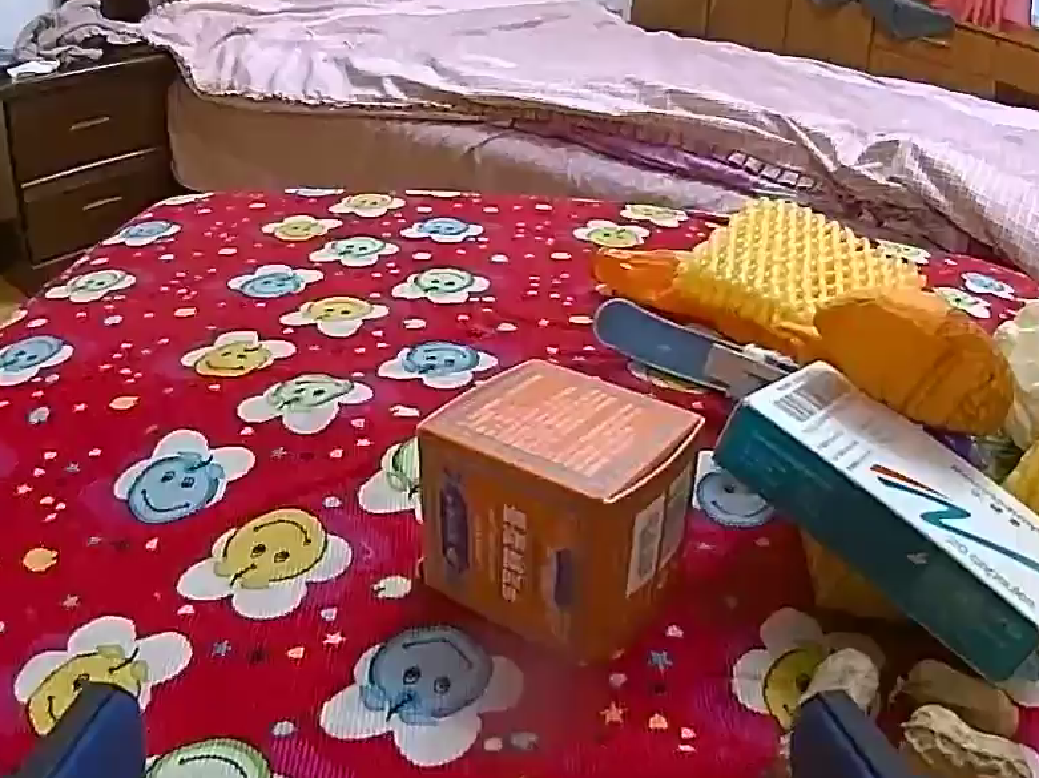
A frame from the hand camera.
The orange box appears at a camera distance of 155mm.
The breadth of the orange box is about 59mm.
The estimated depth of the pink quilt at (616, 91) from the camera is 1115mm.
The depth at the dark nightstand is 1562mm.
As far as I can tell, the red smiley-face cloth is 238mm from the camera.
